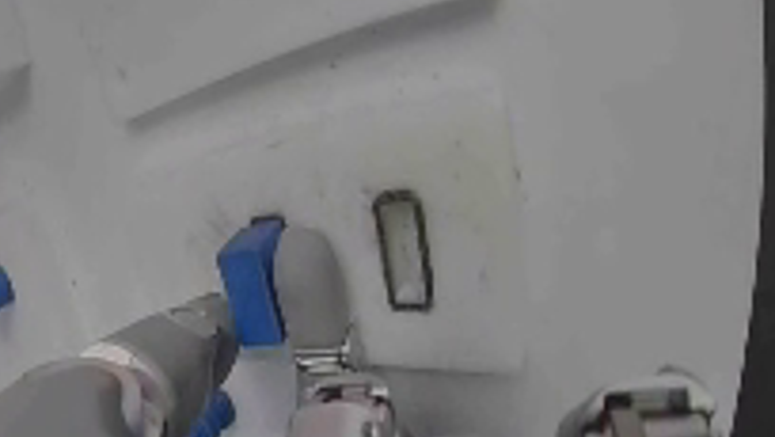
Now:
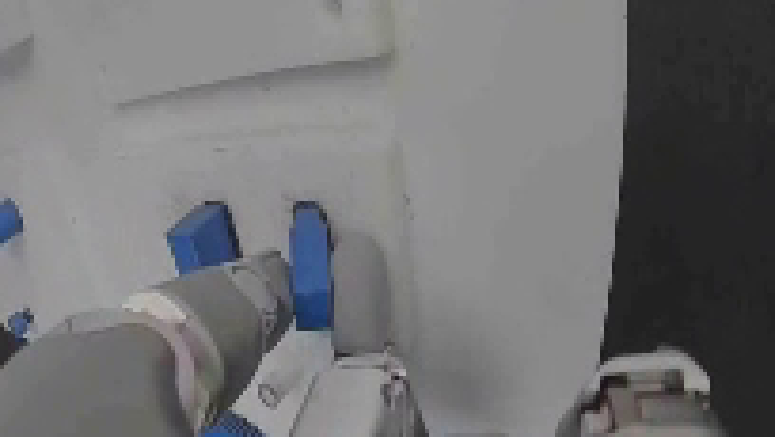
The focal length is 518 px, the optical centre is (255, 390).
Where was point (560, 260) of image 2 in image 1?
[702, 222]
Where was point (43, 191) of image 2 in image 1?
[38, 252]
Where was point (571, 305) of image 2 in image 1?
[714, 277]
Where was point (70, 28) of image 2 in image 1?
[77, 40]
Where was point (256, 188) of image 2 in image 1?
[324, 187]
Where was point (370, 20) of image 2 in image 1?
out of view
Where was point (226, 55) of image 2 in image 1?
[287, 19]
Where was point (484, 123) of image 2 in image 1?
[611, 66]
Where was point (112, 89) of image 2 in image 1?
[130, 97]
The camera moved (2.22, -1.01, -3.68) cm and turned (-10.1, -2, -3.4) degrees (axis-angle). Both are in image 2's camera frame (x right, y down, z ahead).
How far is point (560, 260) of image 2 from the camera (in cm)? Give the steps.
In image 1: (702, 222)
Lens distortion: too large to triangulate
Depth ≈ 10.5 cm
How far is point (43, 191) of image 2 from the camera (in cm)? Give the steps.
In image 1: (38, 252)
Lens distortion: too large to triangulate
Depth ≈ 23.3 cm
